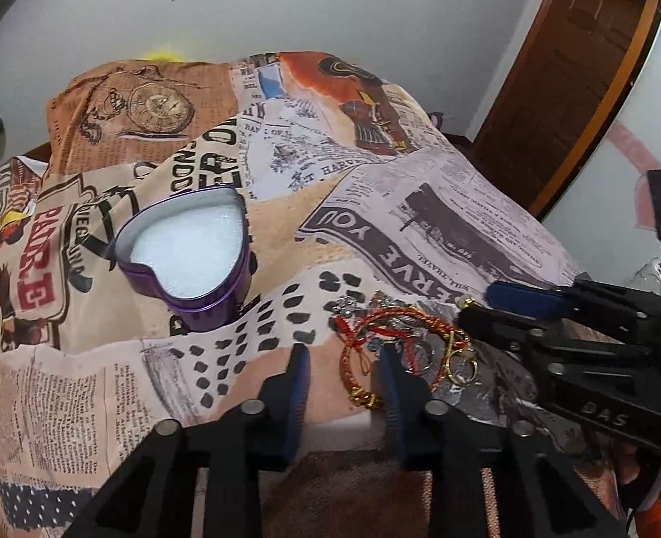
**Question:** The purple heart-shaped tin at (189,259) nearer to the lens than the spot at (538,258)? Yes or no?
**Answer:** Yes

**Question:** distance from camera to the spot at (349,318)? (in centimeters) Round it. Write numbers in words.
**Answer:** Fourteen centimetres

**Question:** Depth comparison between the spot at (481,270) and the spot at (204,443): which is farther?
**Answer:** The spot at (481,270)

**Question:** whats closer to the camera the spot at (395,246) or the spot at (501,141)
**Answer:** The spot at (395,246)

